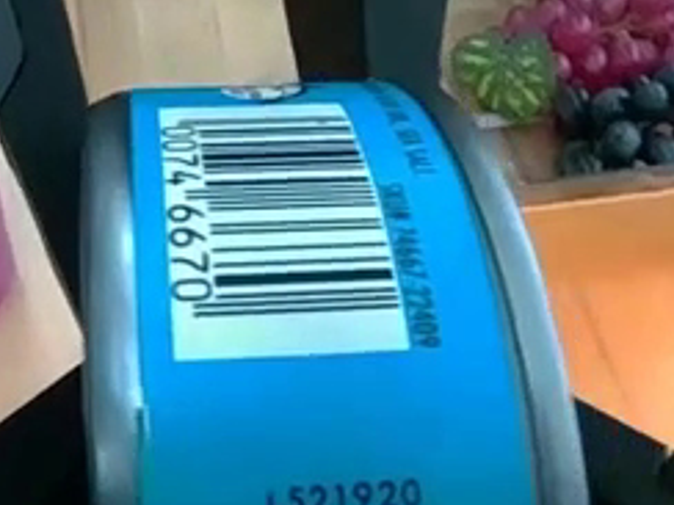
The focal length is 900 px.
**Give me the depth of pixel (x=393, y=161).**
Roughly 7.5 cm.

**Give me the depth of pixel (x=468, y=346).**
Roughly 6.5 cm.

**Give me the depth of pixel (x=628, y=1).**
Roughly 47.4 cm.

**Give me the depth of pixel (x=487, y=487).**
Roughly 6.3 cm.

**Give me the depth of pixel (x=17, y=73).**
Roughly 10.2 cm.

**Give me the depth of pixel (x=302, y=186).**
Roughly 7.3 cm.

